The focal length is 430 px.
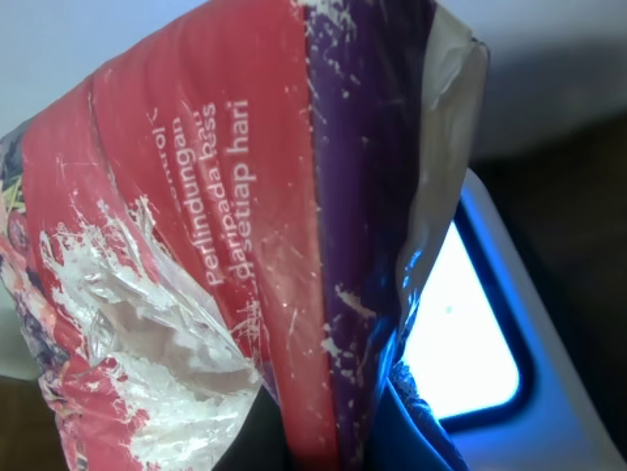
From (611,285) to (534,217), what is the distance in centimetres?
4.9

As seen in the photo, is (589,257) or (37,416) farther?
(37,416)

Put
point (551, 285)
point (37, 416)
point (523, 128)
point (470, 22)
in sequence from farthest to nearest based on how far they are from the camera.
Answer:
point (37, 416), point (523, 128), point (551, 285), point (470, 22)

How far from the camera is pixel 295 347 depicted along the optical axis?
6.1 centimetres

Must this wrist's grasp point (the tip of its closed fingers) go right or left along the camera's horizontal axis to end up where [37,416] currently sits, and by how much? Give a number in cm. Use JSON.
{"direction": "left", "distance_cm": 39.4}

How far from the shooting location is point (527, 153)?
229 millimetres

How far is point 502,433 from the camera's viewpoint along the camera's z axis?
122 mm

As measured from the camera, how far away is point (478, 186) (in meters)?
0.143

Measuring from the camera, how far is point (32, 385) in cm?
68.6

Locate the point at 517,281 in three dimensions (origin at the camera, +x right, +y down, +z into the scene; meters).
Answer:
(0.062, 0.014, 0.128)

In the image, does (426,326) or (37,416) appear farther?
(37,416)

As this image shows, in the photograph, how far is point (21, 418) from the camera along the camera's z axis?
0.648 meters

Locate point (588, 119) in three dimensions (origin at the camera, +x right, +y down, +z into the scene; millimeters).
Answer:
(138, -58, 210)

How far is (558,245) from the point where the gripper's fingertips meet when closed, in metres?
0.157

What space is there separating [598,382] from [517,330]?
2.80 inches

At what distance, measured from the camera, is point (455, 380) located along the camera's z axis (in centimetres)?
13.4

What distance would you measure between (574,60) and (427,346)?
142 mm

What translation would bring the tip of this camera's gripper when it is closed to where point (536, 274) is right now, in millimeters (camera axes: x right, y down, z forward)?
(105, -16, 104)

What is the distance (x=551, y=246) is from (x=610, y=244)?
0.024 meters

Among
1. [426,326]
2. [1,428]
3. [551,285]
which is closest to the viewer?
[426,326]

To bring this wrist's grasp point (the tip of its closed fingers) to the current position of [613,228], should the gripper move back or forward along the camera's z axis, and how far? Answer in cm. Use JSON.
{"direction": "forward", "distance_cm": 8.9}

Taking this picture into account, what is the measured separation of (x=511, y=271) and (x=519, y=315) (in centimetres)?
1.4

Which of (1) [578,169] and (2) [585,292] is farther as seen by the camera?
(1) [578,169]

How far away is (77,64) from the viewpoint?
0.639 feet

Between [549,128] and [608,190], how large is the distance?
0.044 meters

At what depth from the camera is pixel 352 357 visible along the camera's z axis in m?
0.061

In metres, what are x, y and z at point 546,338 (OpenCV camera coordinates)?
(0.067, 0.029, 0.120)
